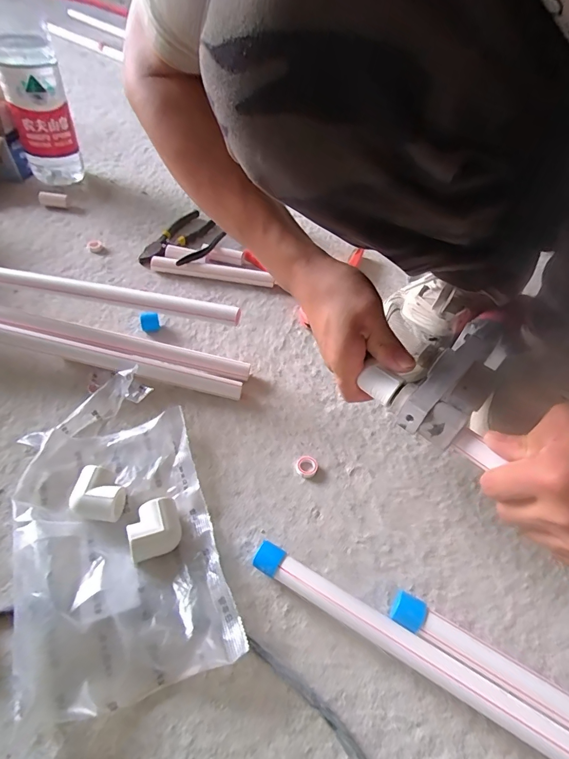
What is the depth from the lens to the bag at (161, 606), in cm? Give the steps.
Opposite edges: (126, 370), (126, 707)
Real size across the line of sight: about 28.6 cm
Apparent size = 707 - 370 = 337 px
Focal length: about 400 px
Distance = focal length * real size / apparent size = 400 * 28.6 / 337 = 33.9 cm
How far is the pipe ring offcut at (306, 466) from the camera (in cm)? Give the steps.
Opposite edges: (294, 467), (318, 467)
Real size across the line of sight: about 2.4 cm
Apparent size = 318 - 294 = 24 px
Distance = focal length * real size / apparent size = 400 * 2.4 / 24 = 40.0 cm
